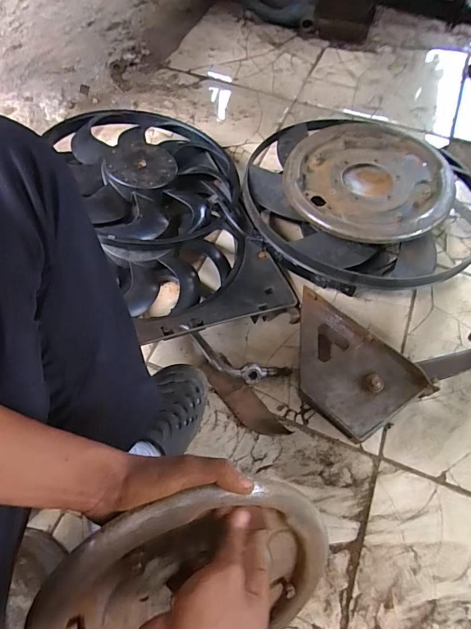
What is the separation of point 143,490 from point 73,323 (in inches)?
6.93

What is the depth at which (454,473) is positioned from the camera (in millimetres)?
559

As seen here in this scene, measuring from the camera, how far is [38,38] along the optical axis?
1069 millimetres

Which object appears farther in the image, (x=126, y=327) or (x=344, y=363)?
(x=344, y=363)

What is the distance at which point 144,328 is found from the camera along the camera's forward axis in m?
0.583

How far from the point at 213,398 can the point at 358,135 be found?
21.73 inches

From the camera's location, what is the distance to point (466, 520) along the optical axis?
53.2 cm

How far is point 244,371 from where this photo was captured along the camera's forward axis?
2.008 feet

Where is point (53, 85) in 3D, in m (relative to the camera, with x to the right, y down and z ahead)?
(-0.461, -0.577, 0.976)

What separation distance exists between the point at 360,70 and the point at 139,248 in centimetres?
74.5

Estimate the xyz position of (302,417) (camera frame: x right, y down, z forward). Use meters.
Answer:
(0.105, 0.162, 0.610)

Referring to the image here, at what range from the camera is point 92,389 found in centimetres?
42.1

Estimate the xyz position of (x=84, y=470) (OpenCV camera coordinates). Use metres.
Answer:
(-0.124, 0.128, 0.318)

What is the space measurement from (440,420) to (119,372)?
0.484 m

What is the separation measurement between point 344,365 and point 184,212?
16.65 inches

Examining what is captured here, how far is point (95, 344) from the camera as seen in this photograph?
414 millimetres

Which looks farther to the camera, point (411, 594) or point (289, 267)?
point (289, 267)

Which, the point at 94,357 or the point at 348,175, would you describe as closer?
the point at 94,357

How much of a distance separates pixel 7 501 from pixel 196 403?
301mm

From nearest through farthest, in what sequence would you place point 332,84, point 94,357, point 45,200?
1. point 45,200
2. point 94,357
3. point 332,84

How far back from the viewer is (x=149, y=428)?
1.688 ft

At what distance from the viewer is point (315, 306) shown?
2.001 ft

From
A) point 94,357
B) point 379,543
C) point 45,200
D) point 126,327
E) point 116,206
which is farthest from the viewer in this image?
point 116,206
